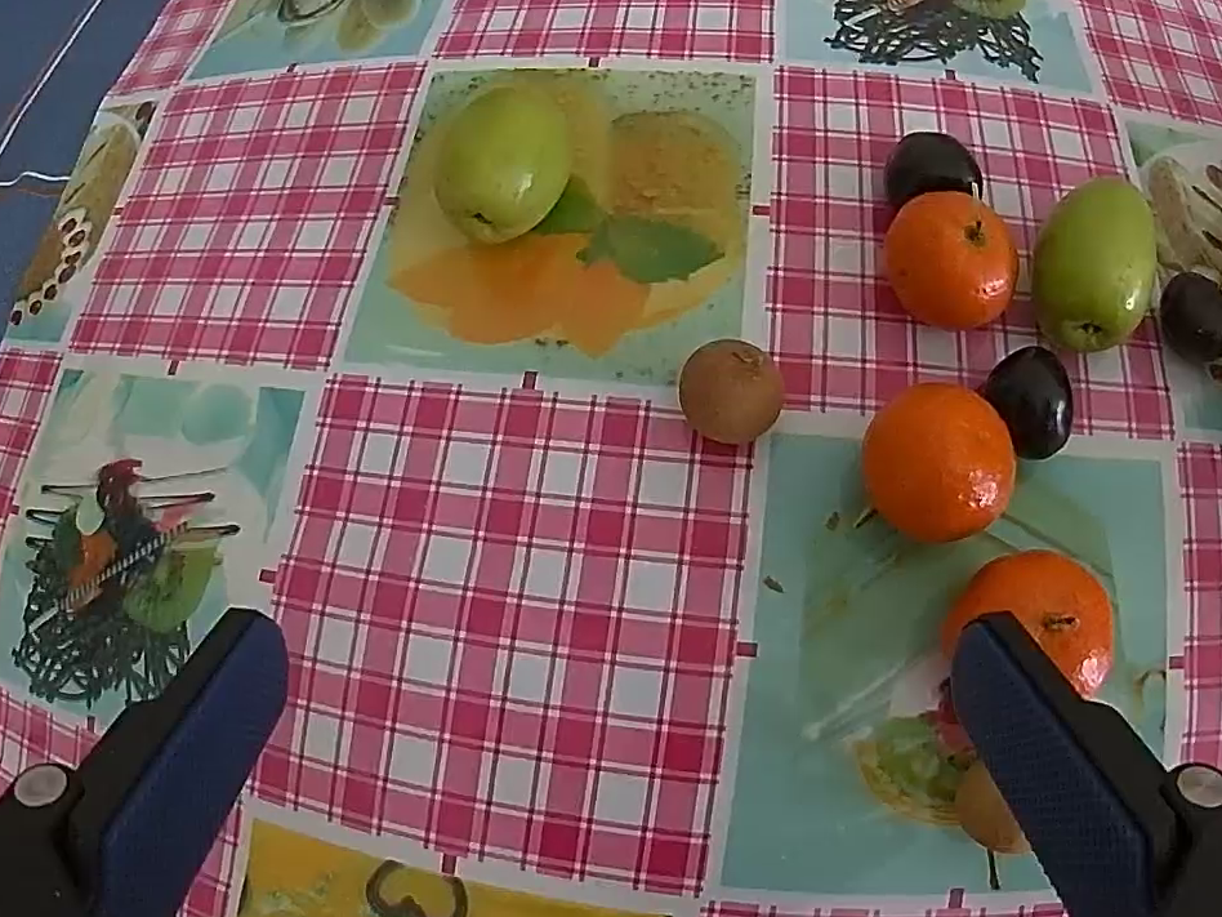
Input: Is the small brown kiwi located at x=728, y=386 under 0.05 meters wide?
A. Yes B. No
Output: A
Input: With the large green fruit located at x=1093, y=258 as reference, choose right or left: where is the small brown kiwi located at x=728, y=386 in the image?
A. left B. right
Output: A
